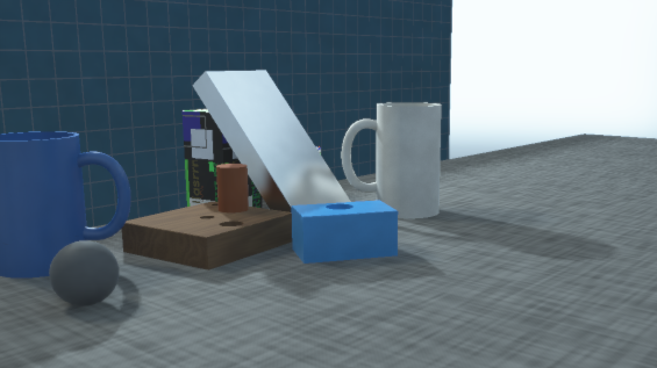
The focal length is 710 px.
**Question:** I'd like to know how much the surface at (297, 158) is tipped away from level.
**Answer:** 52°

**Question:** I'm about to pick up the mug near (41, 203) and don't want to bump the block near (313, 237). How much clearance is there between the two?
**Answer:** 5.1 inches

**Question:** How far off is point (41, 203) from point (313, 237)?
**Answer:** 8.0 inches

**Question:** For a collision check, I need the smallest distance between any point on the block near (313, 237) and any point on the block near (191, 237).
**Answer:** 0.6 inches

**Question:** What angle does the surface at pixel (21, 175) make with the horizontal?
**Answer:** 90°

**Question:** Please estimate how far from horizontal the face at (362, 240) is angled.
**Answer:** 90°

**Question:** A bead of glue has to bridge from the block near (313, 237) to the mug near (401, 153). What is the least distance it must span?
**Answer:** 3.9 inches

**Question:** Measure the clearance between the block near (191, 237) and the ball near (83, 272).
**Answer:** 3.1 inches

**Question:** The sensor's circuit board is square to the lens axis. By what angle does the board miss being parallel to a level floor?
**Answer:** 80°

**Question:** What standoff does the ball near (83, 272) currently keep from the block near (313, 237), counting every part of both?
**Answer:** 5.7 inches

